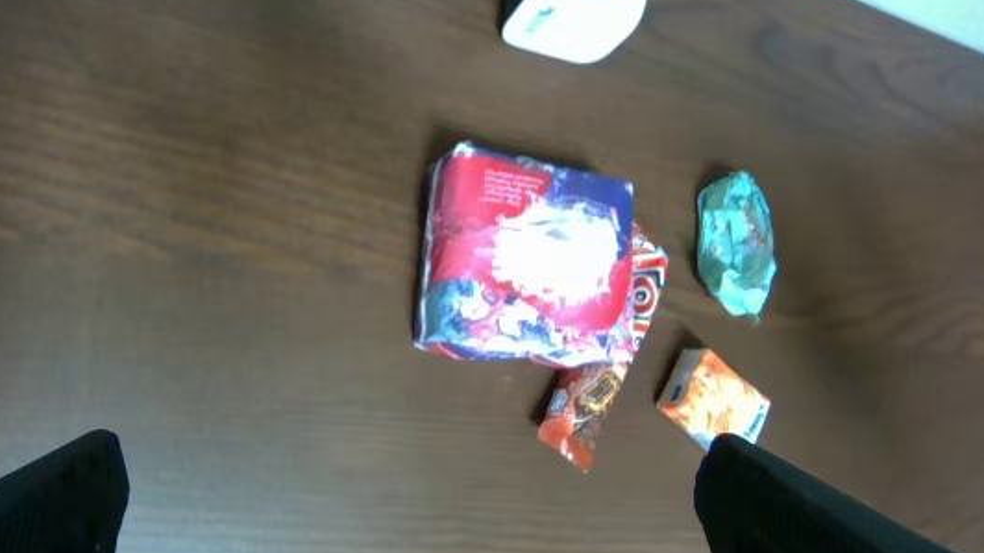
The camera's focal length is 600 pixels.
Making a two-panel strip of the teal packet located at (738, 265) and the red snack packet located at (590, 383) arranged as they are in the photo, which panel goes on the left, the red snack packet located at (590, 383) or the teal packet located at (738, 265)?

the red snack packet

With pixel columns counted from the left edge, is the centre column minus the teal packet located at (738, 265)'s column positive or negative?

negative

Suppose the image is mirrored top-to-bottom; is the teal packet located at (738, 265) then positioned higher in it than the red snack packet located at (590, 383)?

no

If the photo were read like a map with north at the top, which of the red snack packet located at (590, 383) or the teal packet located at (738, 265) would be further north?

the teal packet

